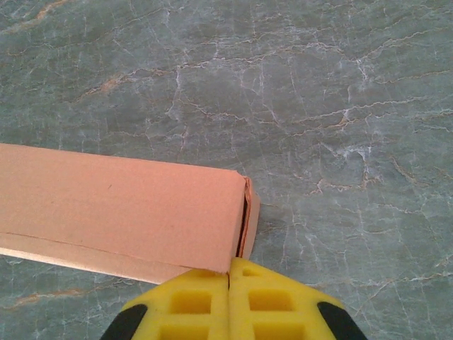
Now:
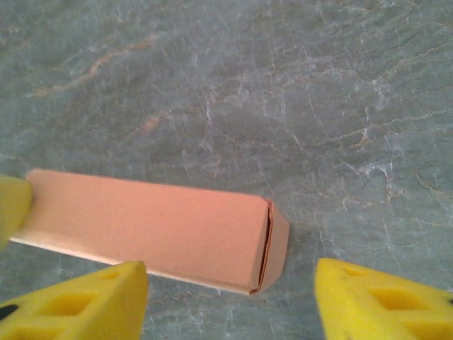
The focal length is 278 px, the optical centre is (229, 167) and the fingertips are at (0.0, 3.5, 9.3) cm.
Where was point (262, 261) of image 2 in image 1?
[239, 243]
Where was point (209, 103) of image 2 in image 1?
[179, 67]
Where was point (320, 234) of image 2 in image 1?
[292, 218]
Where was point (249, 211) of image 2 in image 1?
[225, 187]
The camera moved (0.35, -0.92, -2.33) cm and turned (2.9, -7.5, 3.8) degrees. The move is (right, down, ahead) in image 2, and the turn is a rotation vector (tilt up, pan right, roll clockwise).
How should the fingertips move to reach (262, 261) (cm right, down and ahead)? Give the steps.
Match in image 1: (239, 243)
Lens distortion: small
Corrected for the turn = (239, 243) rotated by (-2.9, 7.5, -3.8) degrees = (282, 258)
Shift in x = 282 − 262 = 20 px
Pixels from centre = 282 − 229 = 53 px
Depth = (focal length × move right − pixels from centre × move ahead) / shift = (278 × 0.35 − 53 × (-2.33)) / 20 = (97.3 − (-123.49)) / 20 = 220.79 / 20 = 11.0 cm
Right of the camera = (x − centre x) × depth / focal length = (262 − 229) × 11.0 / 278 = 1.3 cm
Down from the camera = (y − centre y) × depth / focal length = (261 − 167) × 11.0 / 278 = 3.7 cm
From the fingertips = (right, down, depth) − fingertips = (1.3, 3.7, 11.0) − (0.0, 3.5, 9.3) = (1.3, 0.2, 1.7) cm
Between the fingers? maybe
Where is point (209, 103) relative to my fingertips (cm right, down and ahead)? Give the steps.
Match in image 1: (179, 67)
Lens distortion: small
Corrected for the turn = (179, 67) rotated by (-2.9, 7.5, -3.8) degrees = (211, 86)
Shift in y = 86 − 103 = -17 px
Pixels from centre = 86 − 167 = -81 px
Depth = (focal length × move down − pixels from centre × move ahead) / shift = (278 × (-0.92) − (-81) × (-2.33)) / (-17) = (-255.76 − 188.73) / (-17) = -444.49 / (-17) = 26.1 cm
Right of the camera = (x − centre x) × depth / focal length = (209 − 229) × 26.1 / 278 = -1.9 cm
Down from the camera = (y − centre y) × depth / focal length = (103 − 167) × 26.1 / 278 = -6.0 cm
From the fingertips = (right, down, depth) − fingertips = (-1.9, -6.0, 26.1) − (0.0, 3.5, 9.3) = (-1.9, -9.5, 16.8) cm
Between the fingers? no
